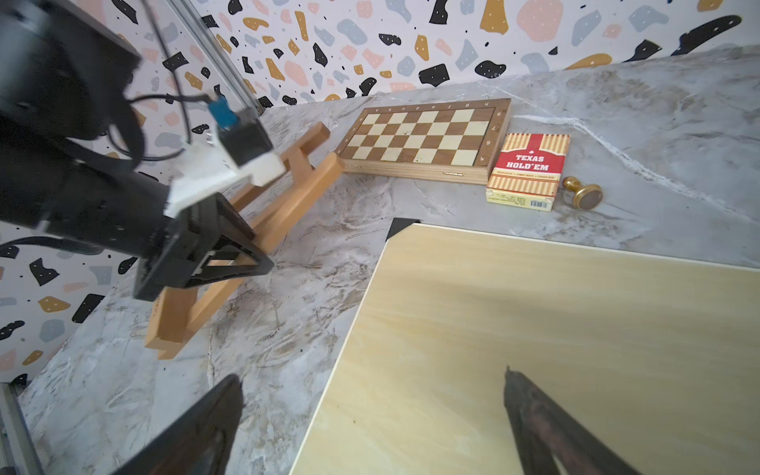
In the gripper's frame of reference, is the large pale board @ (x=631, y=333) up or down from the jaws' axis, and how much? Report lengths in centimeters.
Down by 6.2 centimeters

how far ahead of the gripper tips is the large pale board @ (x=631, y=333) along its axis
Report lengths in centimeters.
8.7 centimeters

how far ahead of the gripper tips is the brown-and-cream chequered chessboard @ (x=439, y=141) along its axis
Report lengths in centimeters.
30.7 centimeters

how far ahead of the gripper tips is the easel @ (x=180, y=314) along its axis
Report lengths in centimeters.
14.8 centimeters

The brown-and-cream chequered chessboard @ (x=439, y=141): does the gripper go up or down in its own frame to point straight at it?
Up

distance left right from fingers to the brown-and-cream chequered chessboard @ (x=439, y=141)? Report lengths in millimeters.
Right by 84 millimeters

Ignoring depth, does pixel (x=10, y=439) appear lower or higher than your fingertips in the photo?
Lower

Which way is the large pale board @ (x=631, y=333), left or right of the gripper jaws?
Right

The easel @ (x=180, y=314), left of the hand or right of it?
Left

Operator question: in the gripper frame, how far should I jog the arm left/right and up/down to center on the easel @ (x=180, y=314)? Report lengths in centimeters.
Left by 20.1 centimeters / down by 10.2 centimeters

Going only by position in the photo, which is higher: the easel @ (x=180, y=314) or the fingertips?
The easel @ (x=180, y=314)

